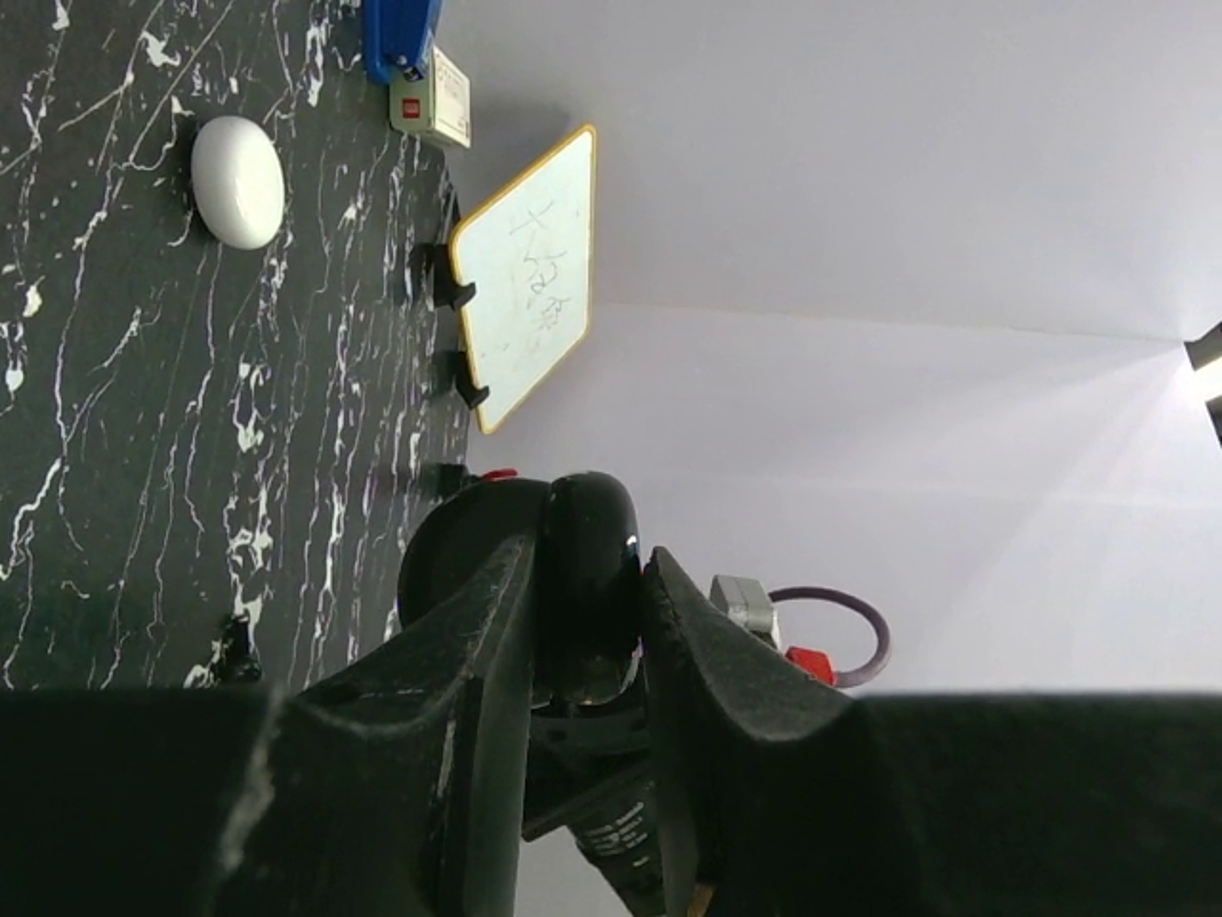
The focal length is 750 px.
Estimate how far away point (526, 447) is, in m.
0.942
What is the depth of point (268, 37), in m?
0.337
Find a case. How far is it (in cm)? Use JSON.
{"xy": [237, 180], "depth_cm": 28.2}
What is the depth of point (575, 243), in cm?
80.9
